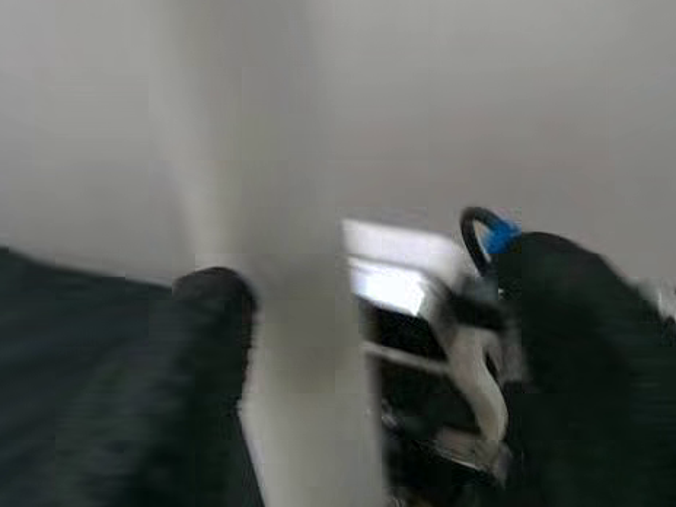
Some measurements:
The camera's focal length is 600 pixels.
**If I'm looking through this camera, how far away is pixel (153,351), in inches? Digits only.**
2.7

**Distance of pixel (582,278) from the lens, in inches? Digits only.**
3.2

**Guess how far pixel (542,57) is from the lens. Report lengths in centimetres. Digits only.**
38.8

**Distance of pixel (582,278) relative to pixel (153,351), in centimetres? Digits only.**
5.6

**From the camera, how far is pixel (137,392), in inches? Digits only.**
2.5

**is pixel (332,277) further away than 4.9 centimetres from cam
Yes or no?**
Yes.

